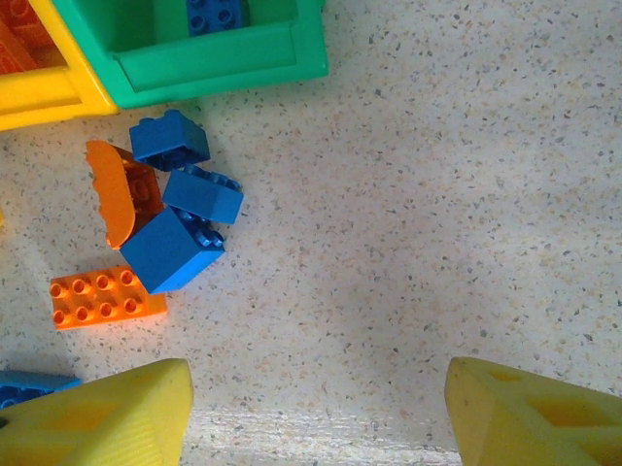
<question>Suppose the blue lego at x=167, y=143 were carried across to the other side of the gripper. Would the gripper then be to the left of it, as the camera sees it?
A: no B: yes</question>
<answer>B: yes</answer>
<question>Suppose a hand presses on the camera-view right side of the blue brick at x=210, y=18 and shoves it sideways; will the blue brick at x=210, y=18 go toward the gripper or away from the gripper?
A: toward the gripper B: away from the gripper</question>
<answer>B: away from the gripper</answer>
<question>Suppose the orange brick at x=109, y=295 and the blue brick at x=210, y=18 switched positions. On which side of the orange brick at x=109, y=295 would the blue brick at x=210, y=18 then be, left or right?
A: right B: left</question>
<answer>B: left</answer>
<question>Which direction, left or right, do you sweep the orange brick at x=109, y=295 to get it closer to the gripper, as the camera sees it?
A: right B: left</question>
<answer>A: right</answer>
